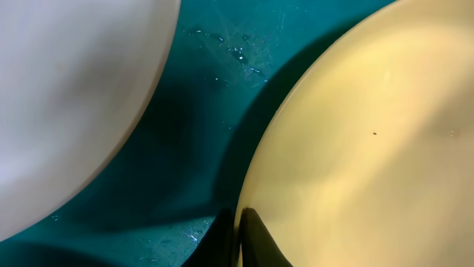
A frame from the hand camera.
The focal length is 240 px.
How much does the wrist need to advance for the fingertips to be even with the white plate located at column 67, row 96? (in millimeters)
=> 7 mm
Move the jaws to point at the white plate located at column 67, row 96: how far each way? (in millimeters)
=> 57 mm to the left; 48 mm up
